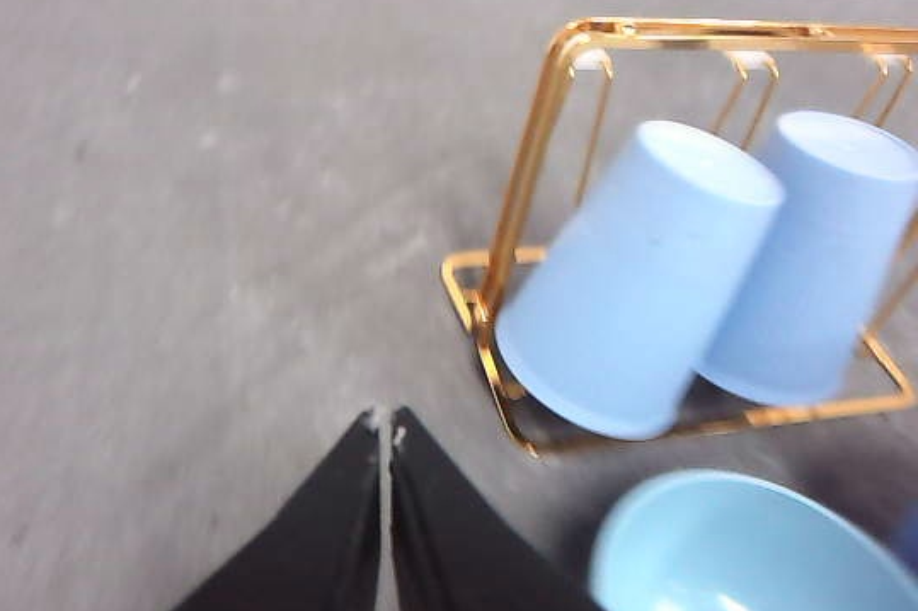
the cup at (605, 332) real-world length (meters)	0.124
the cup at (605, 332) width (meters)	0.068
straight-line distance the cup at (605, 332) to the bowl at (711, 559) (meters)	0.097
depth to the cup at (605, 332) (meters)	0.296
